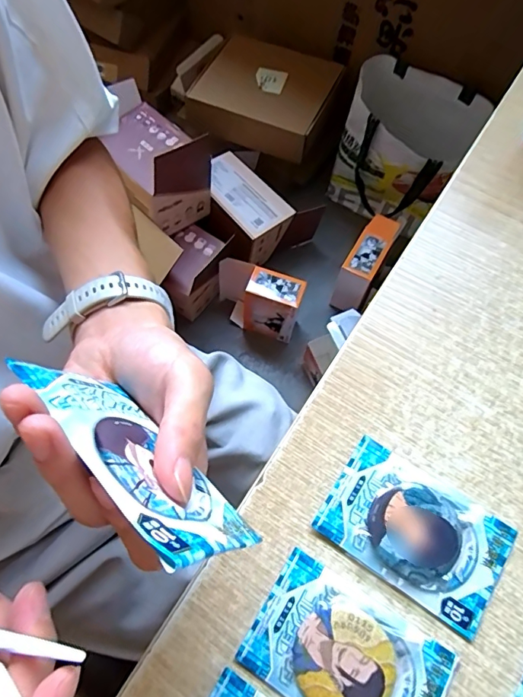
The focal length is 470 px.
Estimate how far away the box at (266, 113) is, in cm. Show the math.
Edge pixels: (199, 77), (324, 120)
Actual span ≈ 34.2 cm
Span in pixels = √((324 - 199)² + (120 - 77)²) = 132 px
Distance = focal length × actual span / span in pixels = 470 × 34.2 / 132 = 121.8 cm
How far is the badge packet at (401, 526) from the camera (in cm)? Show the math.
Edge pixels: (335, 481), (495, 587)
Actual span ≈ 11.6 cm
Span in pixels = √((495 - 335)² + (587 - 481)²) = 192 px
Distance = focal length × actual span / span in pixels = 470 × 11.6 / 192 = 28.4 cm
